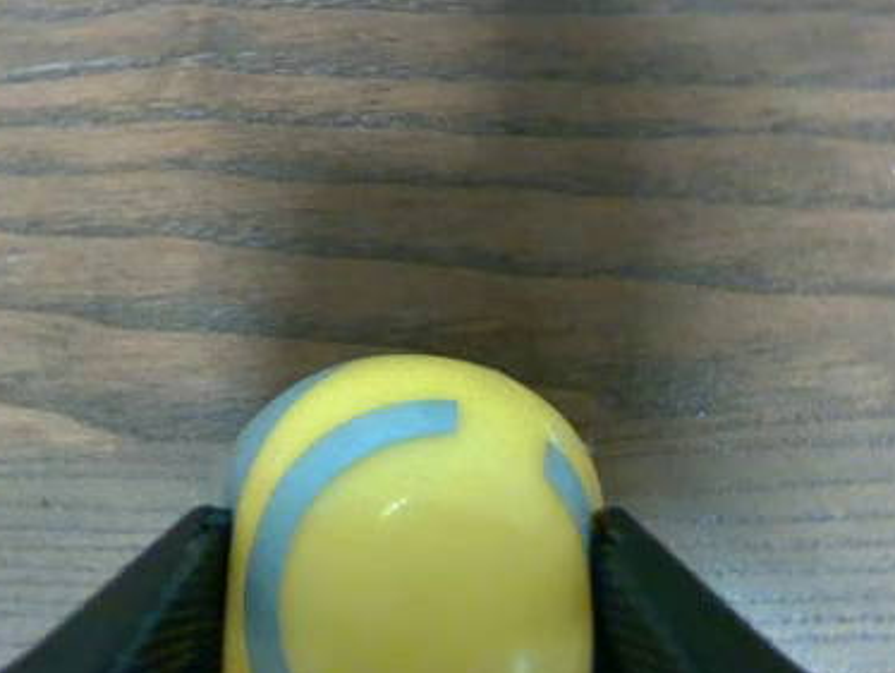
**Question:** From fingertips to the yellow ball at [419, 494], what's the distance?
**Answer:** It measures 1.9 cm.

